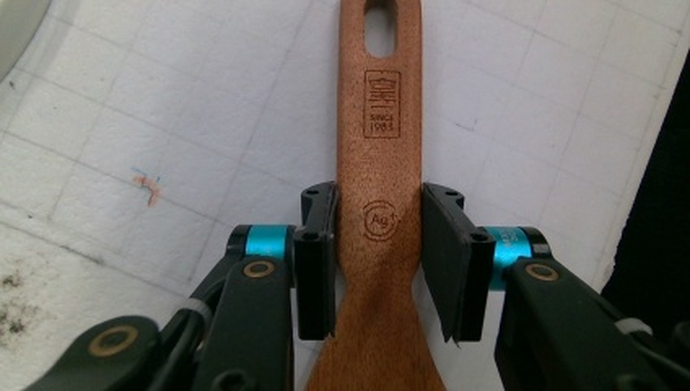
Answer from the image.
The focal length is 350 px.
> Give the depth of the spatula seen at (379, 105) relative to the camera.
9.0 cm
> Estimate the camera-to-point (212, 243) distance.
11.0 cm
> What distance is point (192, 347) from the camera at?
5.9 cm
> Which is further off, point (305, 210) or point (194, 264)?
point (194, 264)
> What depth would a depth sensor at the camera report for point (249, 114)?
11.2 cm
